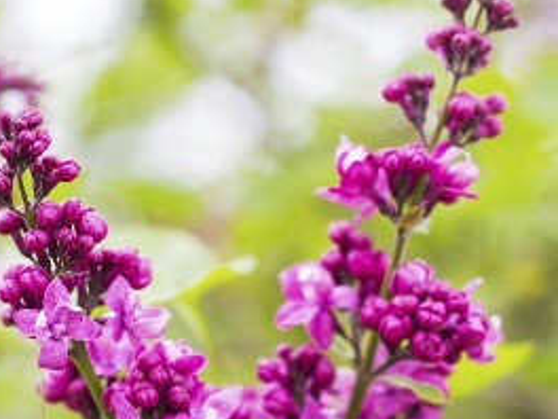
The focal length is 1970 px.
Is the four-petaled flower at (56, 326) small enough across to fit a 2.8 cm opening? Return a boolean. True
